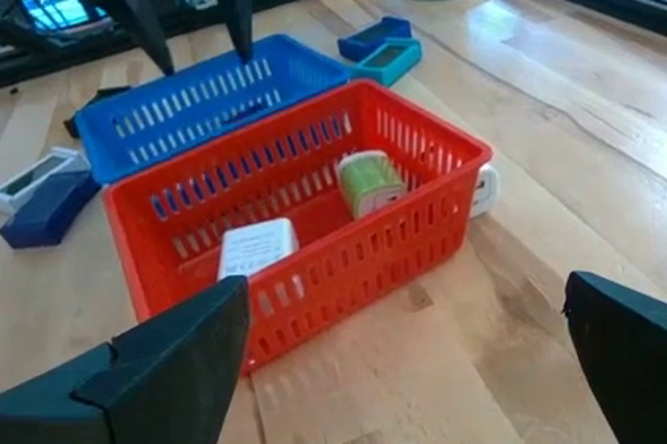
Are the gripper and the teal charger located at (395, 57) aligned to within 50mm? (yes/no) Yes
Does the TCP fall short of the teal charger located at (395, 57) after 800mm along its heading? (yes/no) No
